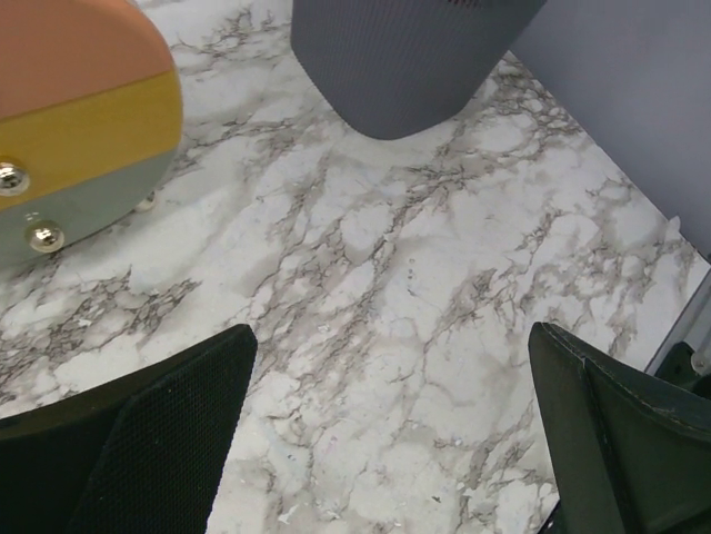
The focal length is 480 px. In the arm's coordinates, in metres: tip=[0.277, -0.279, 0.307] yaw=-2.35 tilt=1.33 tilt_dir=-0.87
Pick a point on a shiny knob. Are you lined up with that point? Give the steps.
Shiny knob: pixel (44, 234)
Going straight down, the gripper lands at: (285, 437)
Error right in the picture ≈ -0.188 m
Error up in the picture ≈ 0.123 m
Picture right, in the arm's axes = (cos(yaw), sin(yaw)) = (cos(-2.35), sin(-2.35)) = (-0.703, -0.711)
Picture up, in the arm's axes = (-sin(yaw), cos(yaw)) = (0.711, -0.703)
Move = error right * picture right + error up * picture up = -0.188 * (-0.703, -0.711) + 0.123 * (0.711, -0.703) = (0.220, 0.047) m
Goal = tip + move = (0.277, -0.279) + (0.220, 0.047) = (0.497, -0.232) m
Distance to move = sqrt(0.220^2 + 0.047^2) = 0.225 m
Lined up (within 0.02 m)? 0.225 >= 0.02, so no
